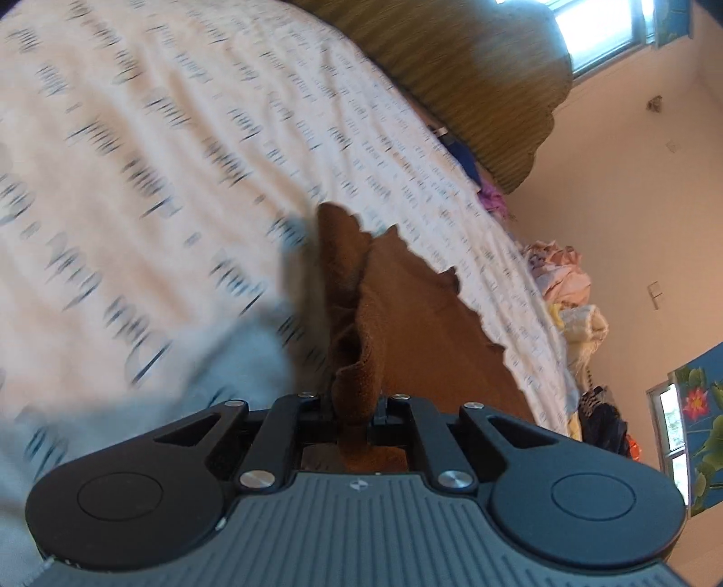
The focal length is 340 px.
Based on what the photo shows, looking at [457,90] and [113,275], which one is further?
[457,90]

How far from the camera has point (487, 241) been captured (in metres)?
0.648

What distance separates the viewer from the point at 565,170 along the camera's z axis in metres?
1.955

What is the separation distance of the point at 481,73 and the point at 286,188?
4.431 ft

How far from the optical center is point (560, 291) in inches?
39.82

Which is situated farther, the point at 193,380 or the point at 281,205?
the point at 281,205

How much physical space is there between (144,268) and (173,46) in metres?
0.225

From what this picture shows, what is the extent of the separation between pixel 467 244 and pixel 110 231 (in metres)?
0.537

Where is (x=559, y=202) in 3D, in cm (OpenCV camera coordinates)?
(144.3, -72.4, 200.3)

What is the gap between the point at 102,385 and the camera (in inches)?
4.18

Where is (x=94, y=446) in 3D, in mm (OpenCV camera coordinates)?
(-102, 56, 94)

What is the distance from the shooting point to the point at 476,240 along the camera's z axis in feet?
1.956

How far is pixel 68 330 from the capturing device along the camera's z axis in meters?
0.102

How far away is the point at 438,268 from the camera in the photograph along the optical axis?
1.397ft

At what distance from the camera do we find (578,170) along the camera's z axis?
1885 mm

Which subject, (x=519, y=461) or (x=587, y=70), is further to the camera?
(x=587, y=70)

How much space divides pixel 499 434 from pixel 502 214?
1.258 meters

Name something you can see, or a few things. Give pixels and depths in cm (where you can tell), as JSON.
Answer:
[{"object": "small brown knitted garment", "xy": [398, 307]}, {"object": "olive ribbed headboard", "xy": [475, 77], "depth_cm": 111.7}, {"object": "white bedsheet", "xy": [181, 158], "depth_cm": 17.9}]
